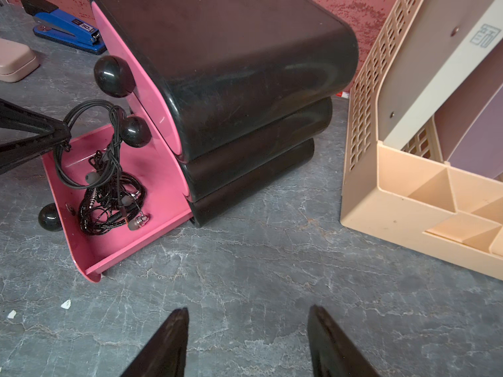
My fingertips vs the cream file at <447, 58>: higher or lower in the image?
lower
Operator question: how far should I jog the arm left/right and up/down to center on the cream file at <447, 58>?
right by 0.174 m, up by 0.100 m
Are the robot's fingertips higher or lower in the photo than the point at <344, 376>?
higher
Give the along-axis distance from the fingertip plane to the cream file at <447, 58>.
0.161 m
